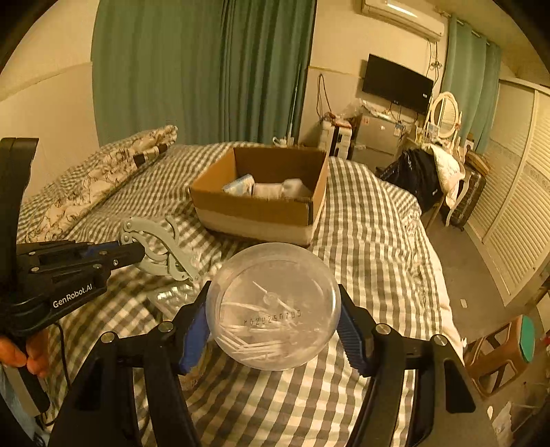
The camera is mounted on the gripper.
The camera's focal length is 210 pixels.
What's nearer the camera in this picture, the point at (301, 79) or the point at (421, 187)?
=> The point at (421, 187)
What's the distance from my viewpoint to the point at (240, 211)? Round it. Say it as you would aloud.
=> Thirty-three centimetres
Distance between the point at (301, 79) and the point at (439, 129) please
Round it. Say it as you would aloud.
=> One hundred fifty-two centimetres
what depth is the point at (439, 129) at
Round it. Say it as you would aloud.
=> One hundred forty-nine centimetres
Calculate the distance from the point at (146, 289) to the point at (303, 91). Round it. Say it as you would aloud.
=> Two hundred twenty centimetres
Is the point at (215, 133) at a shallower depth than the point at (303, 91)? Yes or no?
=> No
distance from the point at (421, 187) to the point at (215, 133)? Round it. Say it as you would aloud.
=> Two hundred five centimetres
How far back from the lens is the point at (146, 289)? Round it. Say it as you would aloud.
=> Twenty-three centimetres
